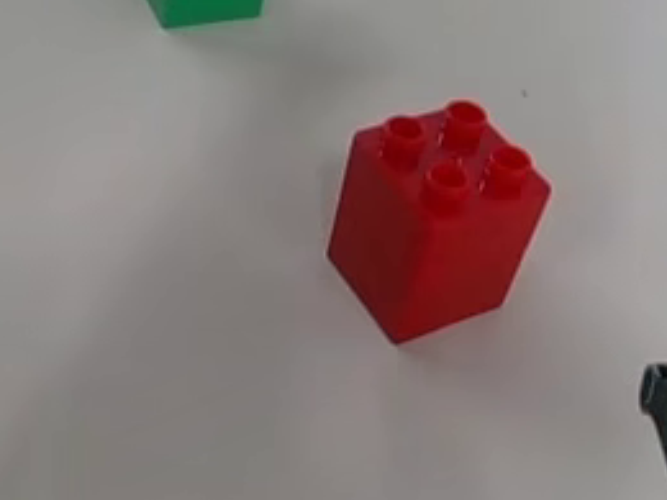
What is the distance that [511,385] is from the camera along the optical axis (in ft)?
0.727

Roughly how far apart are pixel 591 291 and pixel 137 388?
111 mm

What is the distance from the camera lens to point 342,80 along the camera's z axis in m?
0.292

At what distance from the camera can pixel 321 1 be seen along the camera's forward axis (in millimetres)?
319

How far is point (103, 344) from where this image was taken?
0.212 metres

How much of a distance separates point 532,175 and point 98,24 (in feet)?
0.469

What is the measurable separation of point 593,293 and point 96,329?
11.7cm

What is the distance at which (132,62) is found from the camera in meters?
0.284

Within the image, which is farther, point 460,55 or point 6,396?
point 460,55

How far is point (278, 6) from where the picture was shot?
0.315 m

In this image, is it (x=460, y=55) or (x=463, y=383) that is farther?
(x=460, y=55)

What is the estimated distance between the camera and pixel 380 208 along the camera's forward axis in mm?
217

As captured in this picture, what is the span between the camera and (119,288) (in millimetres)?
223

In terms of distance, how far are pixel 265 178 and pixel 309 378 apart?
0.209ft

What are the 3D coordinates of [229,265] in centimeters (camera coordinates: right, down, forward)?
(-2.4, 0.4, 23.4)

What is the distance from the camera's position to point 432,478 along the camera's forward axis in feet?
0.658

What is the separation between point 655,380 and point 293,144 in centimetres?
17.5

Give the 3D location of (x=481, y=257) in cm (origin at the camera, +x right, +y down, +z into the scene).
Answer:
(3.1, 0.2, 21.8)

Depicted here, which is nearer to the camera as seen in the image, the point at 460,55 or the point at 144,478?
the point at 144,478

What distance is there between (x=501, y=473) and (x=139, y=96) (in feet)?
0.460

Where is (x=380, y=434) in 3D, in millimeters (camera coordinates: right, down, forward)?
(10, 38, 207)
